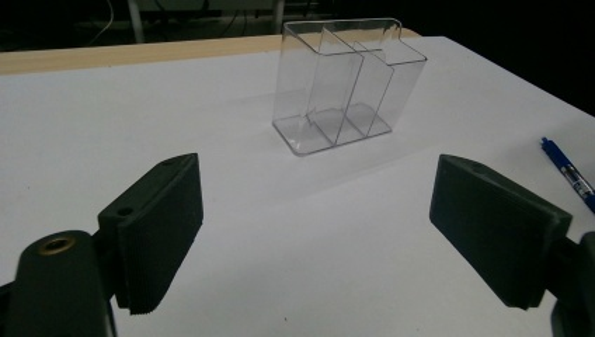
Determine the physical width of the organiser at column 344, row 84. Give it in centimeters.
13 cm

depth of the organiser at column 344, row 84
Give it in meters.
0.25 m

